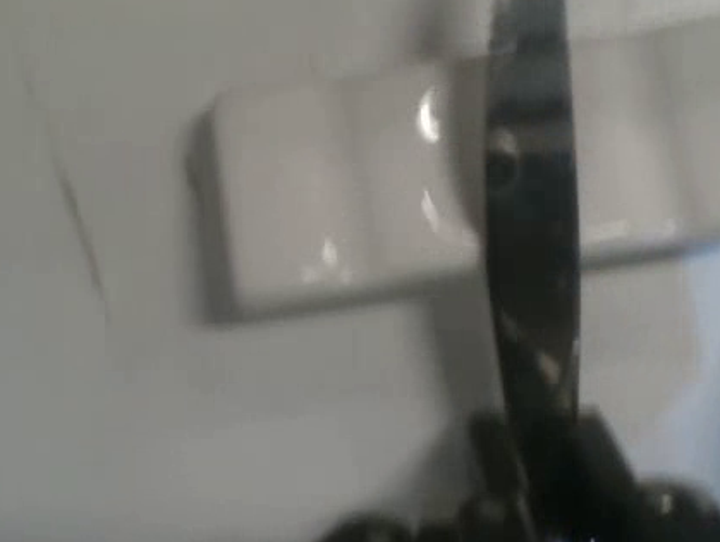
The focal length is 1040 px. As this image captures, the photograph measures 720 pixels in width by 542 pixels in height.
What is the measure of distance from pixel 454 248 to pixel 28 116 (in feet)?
0.294

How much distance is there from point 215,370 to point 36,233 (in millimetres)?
45

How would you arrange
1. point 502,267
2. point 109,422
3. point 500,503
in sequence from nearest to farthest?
point 500,503
point 502,267
point 109,422

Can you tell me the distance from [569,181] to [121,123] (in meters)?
0.090

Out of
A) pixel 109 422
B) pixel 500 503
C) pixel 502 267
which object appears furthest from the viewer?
pixel 109 422

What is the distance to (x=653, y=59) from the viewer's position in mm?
195

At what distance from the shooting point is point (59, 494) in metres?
0.205

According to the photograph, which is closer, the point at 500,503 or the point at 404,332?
the point at 500,503

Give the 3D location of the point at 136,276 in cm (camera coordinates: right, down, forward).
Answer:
(-4.5, 0.1, 20.8)

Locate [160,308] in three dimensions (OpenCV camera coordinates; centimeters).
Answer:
(-4.0, 0.8, 20.8)

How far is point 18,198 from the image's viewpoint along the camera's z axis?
208 millimetres

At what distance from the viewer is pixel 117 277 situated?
0.208 m

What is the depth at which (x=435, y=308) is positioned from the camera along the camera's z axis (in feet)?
0.689

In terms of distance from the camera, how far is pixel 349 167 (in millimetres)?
192

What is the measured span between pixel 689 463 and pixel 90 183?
5.24 inches

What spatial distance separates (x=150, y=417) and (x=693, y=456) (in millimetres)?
109

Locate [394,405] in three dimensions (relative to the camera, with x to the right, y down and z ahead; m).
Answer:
(0.007, 0.027, 0.209)

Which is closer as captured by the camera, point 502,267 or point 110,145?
point 502,267

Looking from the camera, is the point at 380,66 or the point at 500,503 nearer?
the point at 500,503

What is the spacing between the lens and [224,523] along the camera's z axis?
20.6 centimetres

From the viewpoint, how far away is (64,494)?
205 mm

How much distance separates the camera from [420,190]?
19.2cm

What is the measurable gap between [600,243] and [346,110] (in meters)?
0.053
